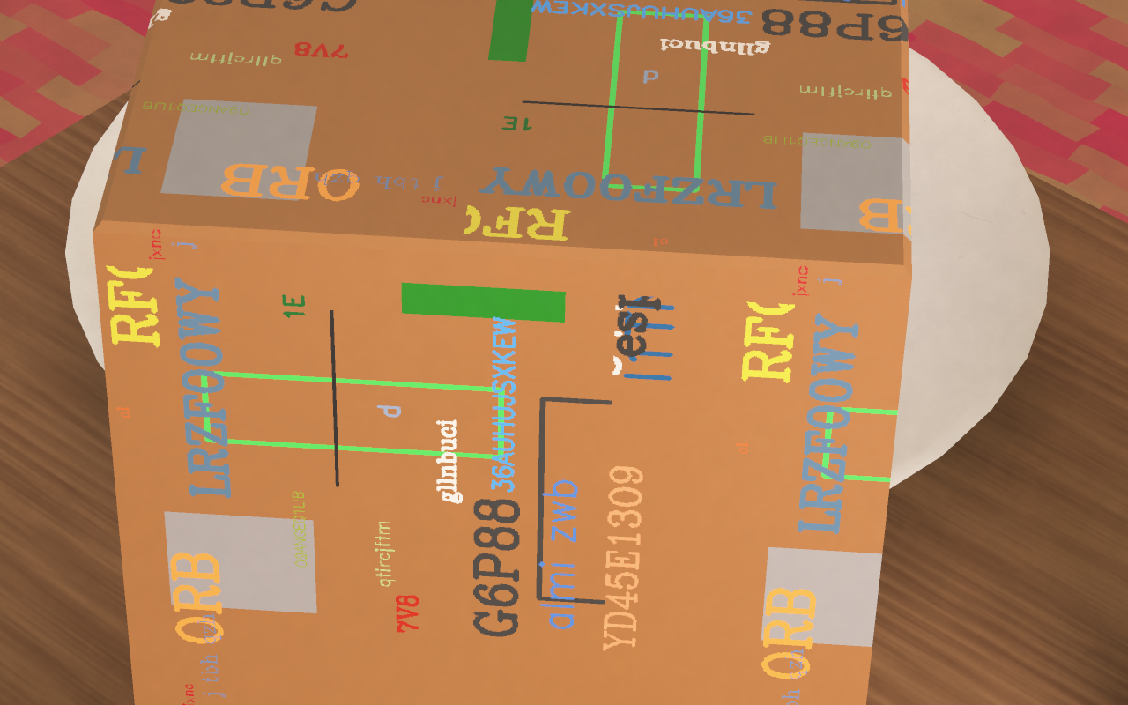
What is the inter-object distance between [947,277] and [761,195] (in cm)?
35.3

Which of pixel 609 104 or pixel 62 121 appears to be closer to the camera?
pixel 609 104

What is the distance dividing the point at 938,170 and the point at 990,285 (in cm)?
3.8

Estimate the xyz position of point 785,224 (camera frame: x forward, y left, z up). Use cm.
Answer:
(31.2, -2.0, 1.2)

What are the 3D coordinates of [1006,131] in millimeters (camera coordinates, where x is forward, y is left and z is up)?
(1826, -233, 116)

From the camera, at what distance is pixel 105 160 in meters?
0.68

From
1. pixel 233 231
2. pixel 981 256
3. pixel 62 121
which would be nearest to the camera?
pixel 233 231

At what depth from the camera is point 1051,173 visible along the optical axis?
5.903 ft

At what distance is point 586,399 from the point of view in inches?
12.58

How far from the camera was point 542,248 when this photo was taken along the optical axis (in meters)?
0.31

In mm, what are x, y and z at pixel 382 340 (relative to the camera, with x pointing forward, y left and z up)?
(317, 17, 1)

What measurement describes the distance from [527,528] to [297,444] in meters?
0.02

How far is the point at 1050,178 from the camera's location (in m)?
1.80

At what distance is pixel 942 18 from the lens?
190.3 centimetres

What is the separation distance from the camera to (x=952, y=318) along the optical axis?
0.65m

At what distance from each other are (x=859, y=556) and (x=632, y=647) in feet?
0.08

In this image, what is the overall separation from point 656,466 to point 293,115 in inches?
1.85

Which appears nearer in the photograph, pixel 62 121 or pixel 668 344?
pixel 668 344

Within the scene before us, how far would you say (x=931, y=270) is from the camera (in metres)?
0.67

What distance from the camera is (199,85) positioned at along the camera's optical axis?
1.070 feet

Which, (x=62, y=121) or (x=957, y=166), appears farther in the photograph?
(x=62, y=121)

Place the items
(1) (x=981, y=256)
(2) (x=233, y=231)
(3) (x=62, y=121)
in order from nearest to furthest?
(2) (x=233, y=231) < (1) (x=981, y=256) < (3) (x=62, y=121)
